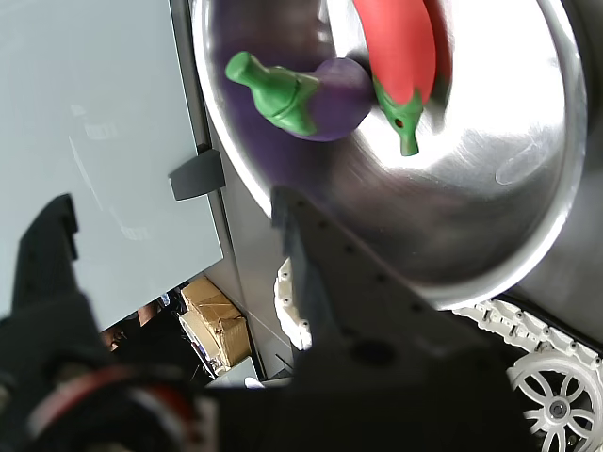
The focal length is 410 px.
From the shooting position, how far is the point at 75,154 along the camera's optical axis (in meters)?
0.391

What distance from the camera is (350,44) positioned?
24.3cm

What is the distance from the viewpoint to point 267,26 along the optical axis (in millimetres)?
232

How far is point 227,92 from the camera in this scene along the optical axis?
0.793 ft

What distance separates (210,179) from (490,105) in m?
0.380

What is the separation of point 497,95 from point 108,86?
1.237ft

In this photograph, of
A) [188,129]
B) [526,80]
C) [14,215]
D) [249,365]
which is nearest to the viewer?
[526,80]

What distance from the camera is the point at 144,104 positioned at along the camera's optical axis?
1.390ft

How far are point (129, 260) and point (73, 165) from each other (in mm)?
157

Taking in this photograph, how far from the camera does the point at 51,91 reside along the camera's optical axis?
34.0cm

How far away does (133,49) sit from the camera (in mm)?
383

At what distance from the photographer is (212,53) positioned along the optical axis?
225mm

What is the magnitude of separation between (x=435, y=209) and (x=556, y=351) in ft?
0.456

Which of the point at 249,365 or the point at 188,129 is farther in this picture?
the point at 249,365

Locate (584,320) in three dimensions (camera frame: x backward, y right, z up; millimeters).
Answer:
(-211, 202, -64)

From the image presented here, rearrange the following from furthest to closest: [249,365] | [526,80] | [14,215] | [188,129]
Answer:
[249,365]
[188,129]
[14,215]
[526,80]

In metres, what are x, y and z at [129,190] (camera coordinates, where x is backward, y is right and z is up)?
(-0.459, -0.196, 0.046)

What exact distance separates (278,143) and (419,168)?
0.310 ft

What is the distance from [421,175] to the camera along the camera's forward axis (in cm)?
25.7

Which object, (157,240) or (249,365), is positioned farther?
(249,365)

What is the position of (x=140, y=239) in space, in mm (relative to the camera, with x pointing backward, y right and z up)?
(-499, -196, -14)

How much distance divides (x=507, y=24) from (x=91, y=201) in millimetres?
443

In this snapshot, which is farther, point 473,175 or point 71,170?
point 71,170
